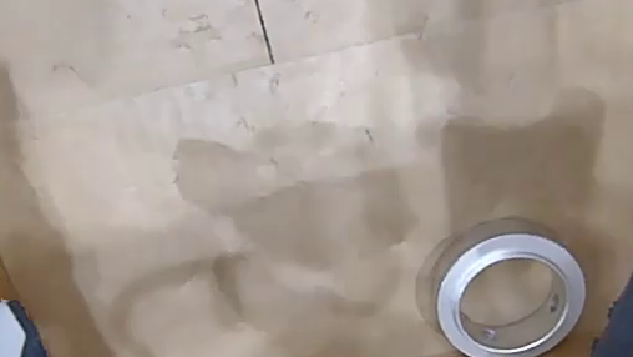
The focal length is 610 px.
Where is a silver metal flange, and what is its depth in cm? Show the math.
Pixel: (475, 251)
Edge pixels: (440, 330), (570, 253)
Size in pixels = sqrt((570 - 440)^2 + (330 - 253)^2) = 151 px
True size ≈ 5.0 cm
Depth = focal length * true size / size in pixels = 610 * 5.0 / 151 = 20.2 cm
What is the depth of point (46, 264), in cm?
20.8
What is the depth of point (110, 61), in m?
0.179
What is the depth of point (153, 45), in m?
0.178
